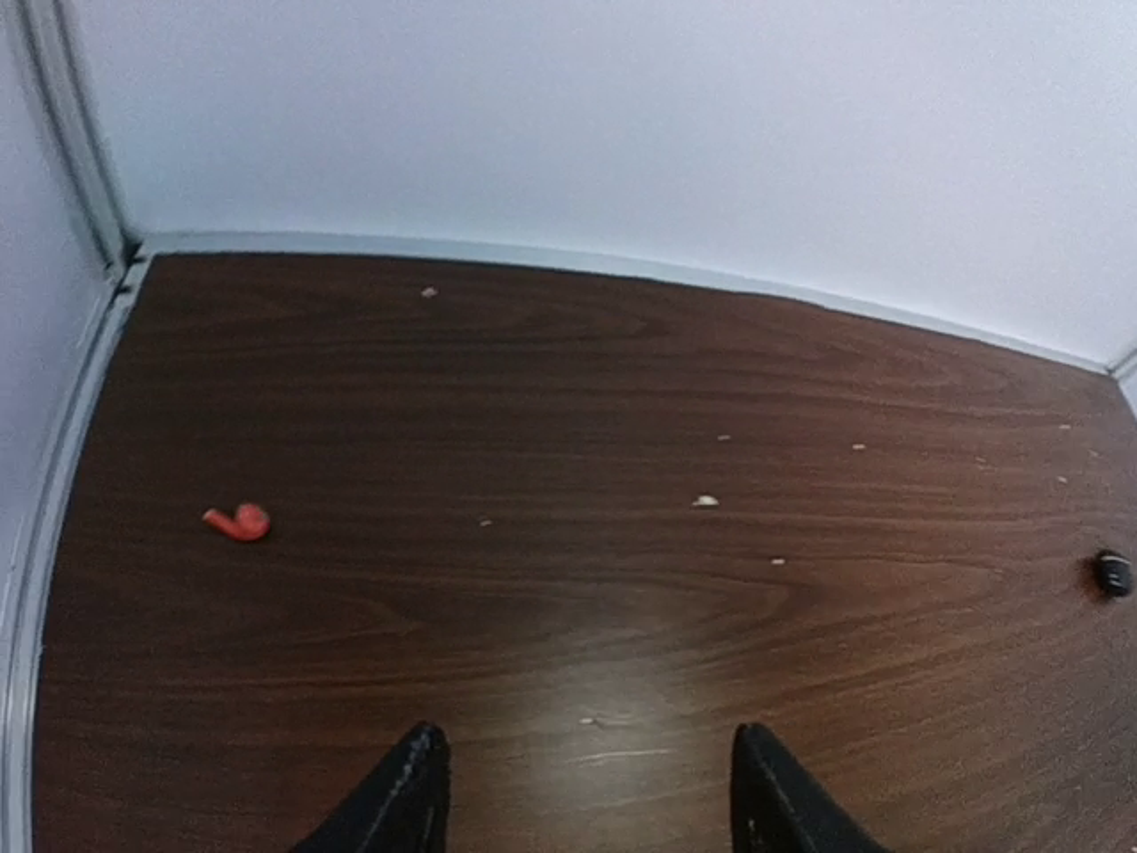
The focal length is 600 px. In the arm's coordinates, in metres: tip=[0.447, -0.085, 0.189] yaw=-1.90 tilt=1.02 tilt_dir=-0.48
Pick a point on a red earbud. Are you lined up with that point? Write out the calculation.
Red earbud: at (237, 521)
Spot straight below the gripper: (490, 774)
Gap right in the image: about -0.132 m
Gap up in the image: about 0.100 m
Image right, in the arm's axes = (cos(yaw), sin(yaw)) = (cos(-1.90), sin(-1.90)) = (-0.323, -0.946)
Image up, in the arm's axes = (-sin(yaw), cos(yaw)) = (0.946, -0.323)
Move = gap right * image right + gap up * image up = -0.132 * (-0.323, -0.946) + 0.100 * (0.946, -0.323) = (0.137, 0.093) m
New position = tip + move = (0.447, -0.085) + (0.137, 0.093) = (0.584, 0.008) m
Length of the move = sqrt(0.137^2 + 0.093^2) = 0.166 m
Lined up (within 0.02 m)? 0.166 >= 0.02, so no
